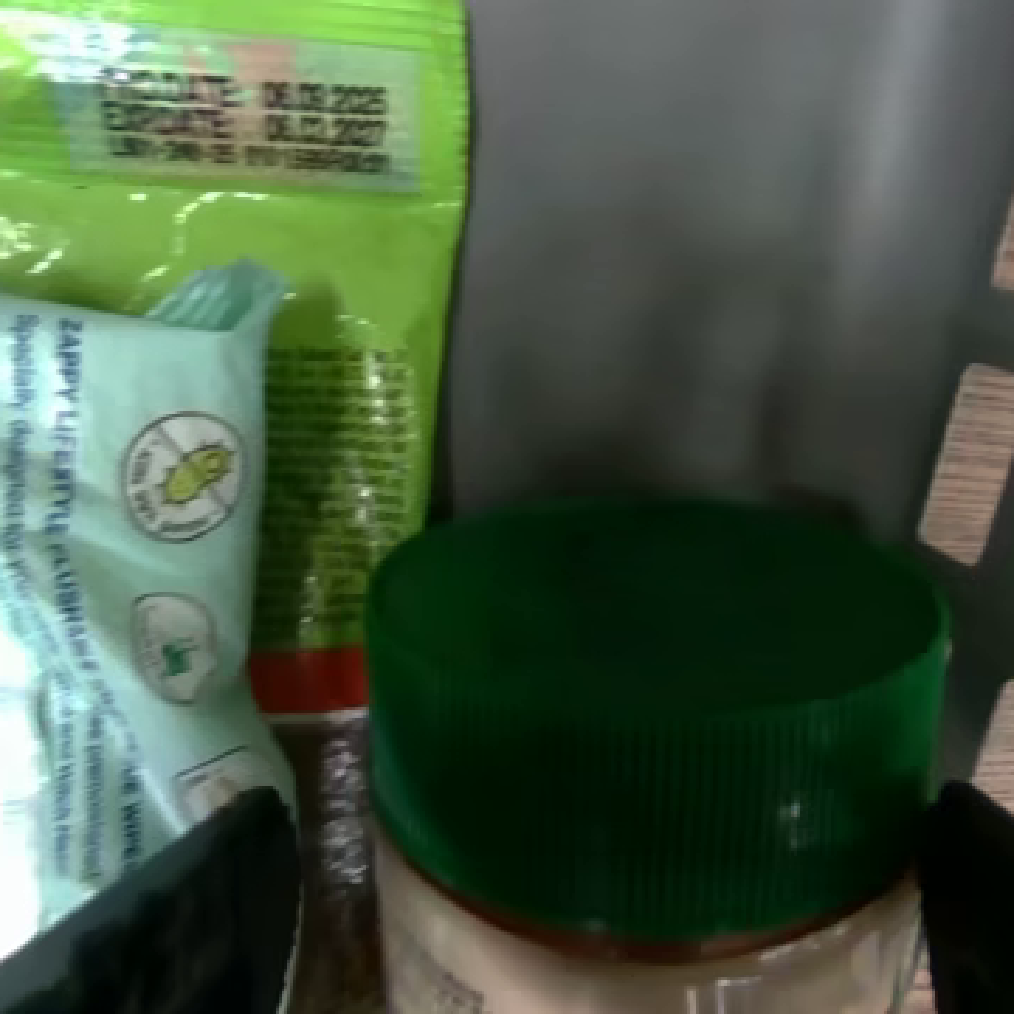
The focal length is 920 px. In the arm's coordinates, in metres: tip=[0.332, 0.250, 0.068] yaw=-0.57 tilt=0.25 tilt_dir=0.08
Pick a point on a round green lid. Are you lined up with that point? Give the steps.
Round green lid: at (657, 663)
Going straight down, the gripper lands at: (603, 833)
Error right in the picture ~ 0.003 m
Error up in the picture ~ 0.023 m
Picture right, in the arm's axes = (cos(yaw), sin(yaw)) = (cos(-0.57), sin(-0.57)) = (0.842, -0.540)
Picture up, in the arm's axes = (-sin(yaw), cos(yaw)) = (0.540, 0.842)
Move = error right * picture right + error up * picture up = 0.003 * (0.842, -0.540) + 0.023 * (0.540, 0.842) = (0.015, 0.018) m
Goal = tip + move = (0.332, 0.250) + (0.015, 0.018) = (0.347, 0.268) m
Length of the move = sqrt(0.015**2 + 0.018**2) = 0.023 m
Lined up (within 0.02 m)? 0.023 >= 0.02, so no
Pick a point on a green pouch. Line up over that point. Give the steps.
Green pouch: at (57, 150)
Going straight down, the gripper lands at: (603, 833)
Error right in the picture ~ -0.056 m
Error up in the picture ~ 0.067 m
Picture right, in the arm's axes = (cos(yaw), sin(yaw)) = (cos(-0.57), sin(-0.57)) = (0.842, -0.540)
Picture up, in the arm's axes = (-sin(yaw), cos(yaw)) = (0.540, 0.842)
Move = error right * picture right + error up * picture up = -0.056 * (0.842, -0.540) + 0.067 * (0.540, 0.842) = (-0.011, 0.087) m
Goal = tip + move = (0.332, 0.250) + (-0.011, 0.087) = (0.321, 0.337) m
Length of the move = sqrt((-0.011)**2 + 0.087**2) = 0.088 m
Lined up before the move (within 0.02 m)? 0.088 >= 0.02, so no
